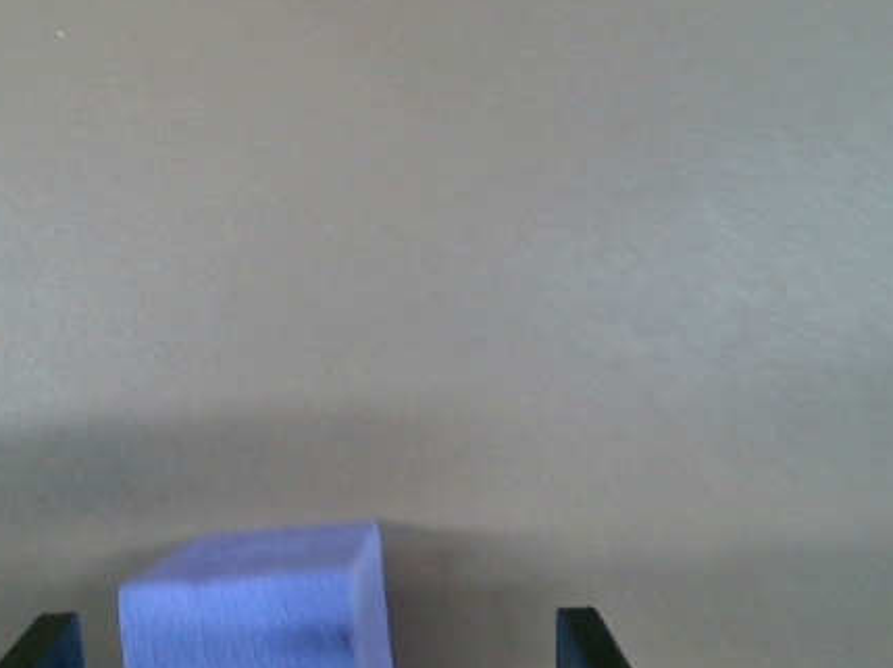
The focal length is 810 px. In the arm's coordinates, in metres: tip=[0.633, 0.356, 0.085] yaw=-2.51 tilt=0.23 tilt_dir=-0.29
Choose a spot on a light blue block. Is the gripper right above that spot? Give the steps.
Light blue block: pixel (257, 631)
Going straight down, the gripper lands at: (342, 592)
Error right in the image ≈ -0.019 m
Error up in the image ≈ -0.009 m
Image right, in the arm's axes = (cos(yaw), sin(yaw)) = (cos(-2.51), sin(-2.51)) = (-0.807, -0.590)
Image up, in the arm's axes = (-sin(yaw), cos(yaw)) = (0.590, -0.807)
Move = error right · image right + error up · image up = -0.019 · (-0.807, -0.590) + (-0.009) · (0.590, -0.807) = (0.010, 0.018) m
Goal = tip + move = (0.633, 0.356) + (0.010, 0.018) = (0.643, 0.374) m
Length of the move = √(0.010² + 0.018²) = 0.021 m
Lined up (within 0.02 m)? 0.021 ≥ 0.02, so no
